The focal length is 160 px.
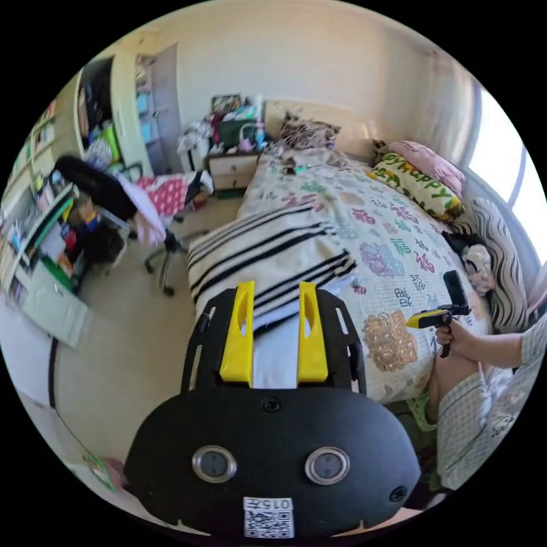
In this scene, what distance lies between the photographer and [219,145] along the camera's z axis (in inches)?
52.00

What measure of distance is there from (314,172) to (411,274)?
98.5 centimetres

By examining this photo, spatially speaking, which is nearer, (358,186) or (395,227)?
(395,227)

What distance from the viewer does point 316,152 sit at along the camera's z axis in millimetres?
1222

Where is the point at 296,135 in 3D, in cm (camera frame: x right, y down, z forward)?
(20.6, -148.7, 125.6)

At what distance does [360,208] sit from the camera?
0.736 m

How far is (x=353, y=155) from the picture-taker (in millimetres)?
1592

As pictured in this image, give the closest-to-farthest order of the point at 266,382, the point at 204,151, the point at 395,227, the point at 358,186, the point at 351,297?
the point at 266,382 → the point at 351,297 → the point at 395,227 → the point at 358,186 → the point at 204,151

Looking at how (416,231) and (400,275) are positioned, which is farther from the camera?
(416,231)

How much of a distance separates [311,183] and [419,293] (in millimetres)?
836

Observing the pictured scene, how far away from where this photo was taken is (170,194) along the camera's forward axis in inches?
22.29

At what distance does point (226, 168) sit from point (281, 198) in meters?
1.162

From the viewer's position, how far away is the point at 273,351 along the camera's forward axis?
0.288 meters

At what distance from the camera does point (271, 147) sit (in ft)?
4.274

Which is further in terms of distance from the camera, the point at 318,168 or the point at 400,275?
the point at 318,168

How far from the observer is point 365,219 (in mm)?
672

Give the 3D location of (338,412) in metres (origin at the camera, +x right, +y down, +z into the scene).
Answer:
(0.022, 0.046, 0.042)

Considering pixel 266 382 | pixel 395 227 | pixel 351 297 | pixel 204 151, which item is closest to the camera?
pixel 266 382

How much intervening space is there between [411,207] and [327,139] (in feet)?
3.754

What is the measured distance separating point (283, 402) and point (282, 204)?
75.8cm

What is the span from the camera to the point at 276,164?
109.1cm

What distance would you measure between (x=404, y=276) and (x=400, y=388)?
0.388m

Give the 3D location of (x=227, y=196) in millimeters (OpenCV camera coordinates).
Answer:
(-582, -977, 1701)
